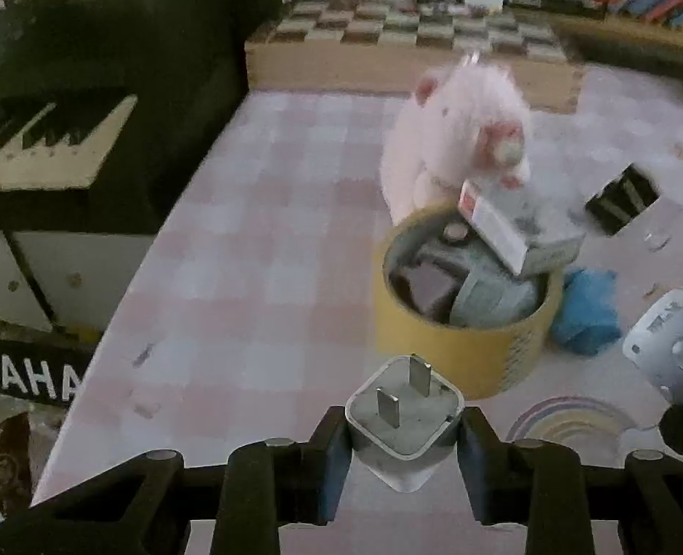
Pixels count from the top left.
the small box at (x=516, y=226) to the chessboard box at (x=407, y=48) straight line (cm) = 25.3
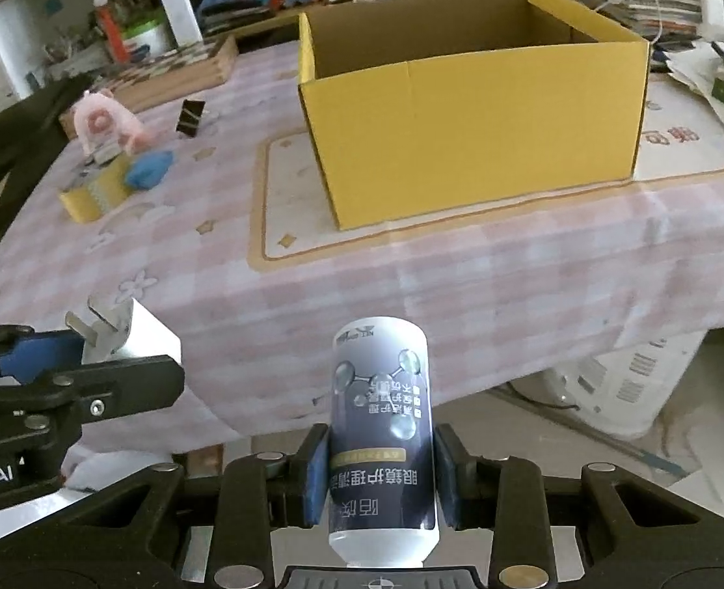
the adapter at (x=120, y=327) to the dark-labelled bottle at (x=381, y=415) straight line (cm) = 9.6
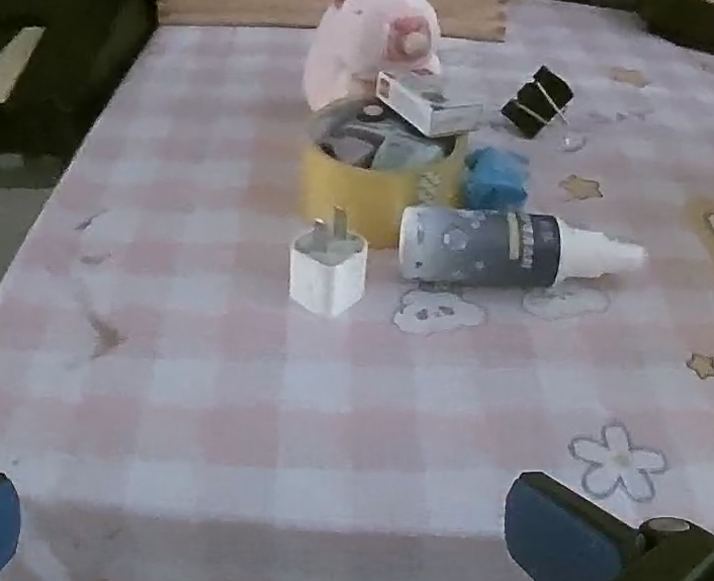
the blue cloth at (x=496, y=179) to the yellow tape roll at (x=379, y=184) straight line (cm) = 7.0
